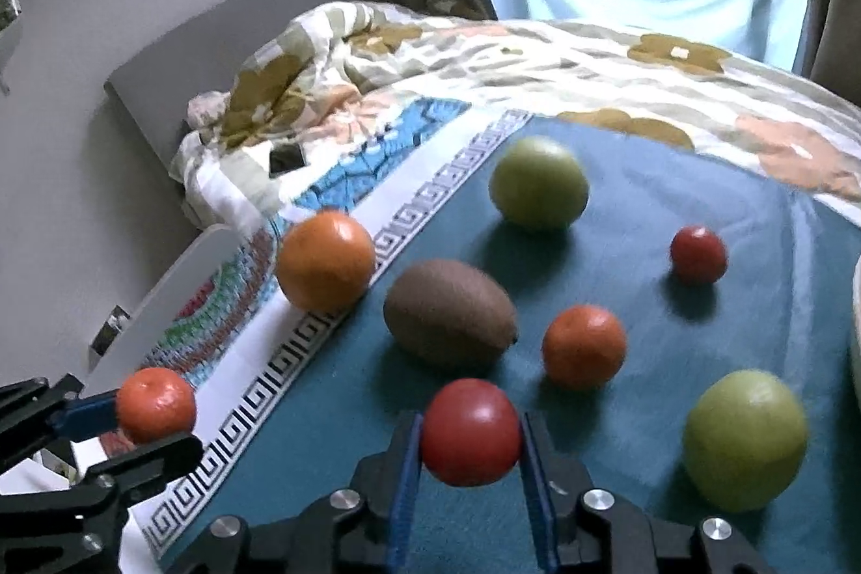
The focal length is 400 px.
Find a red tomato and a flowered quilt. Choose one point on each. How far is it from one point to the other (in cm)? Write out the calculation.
Red tomato: at (471, 425), depth: about 10.3 cm
Flowered quilt: at (344, 70), depth: about 85.2 cm
Gap across the image: about 75.4 cm
Depth gap = 85.2 - 10.3 = 74.9 cm
Distance = sqrt(gap across the image^2 + depth gap^2) = sqrt(75.4^2 + 74.9^2) = 106.3 cm
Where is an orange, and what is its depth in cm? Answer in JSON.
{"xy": [327, 256], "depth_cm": 19.2}
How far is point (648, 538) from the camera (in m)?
0.06
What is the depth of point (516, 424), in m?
0.11
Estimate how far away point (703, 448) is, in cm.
11.6
